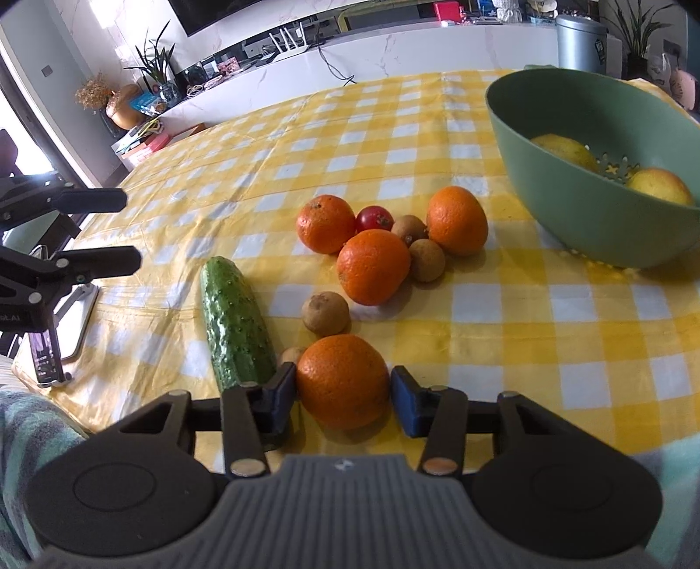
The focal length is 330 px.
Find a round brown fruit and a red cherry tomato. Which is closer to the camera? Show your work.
Round brown fruit: pixel (327, 310), depth ≈ 19.2 cm
Red cherry tomato: pixel (370, 218), depth ≈ 22.4 cm
Depths: 19.2 < 22.4
Closer: round brown fruit
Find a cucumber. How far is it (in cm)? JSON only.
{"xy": [239, 340], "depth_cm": 18.1}
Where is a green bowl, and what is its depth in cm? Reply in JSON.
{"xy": [618, 226], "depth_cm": 12.4}
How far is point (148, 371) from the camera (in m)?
0.237
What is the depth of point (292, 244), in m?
0.270
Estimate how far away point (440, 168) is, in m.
0.273
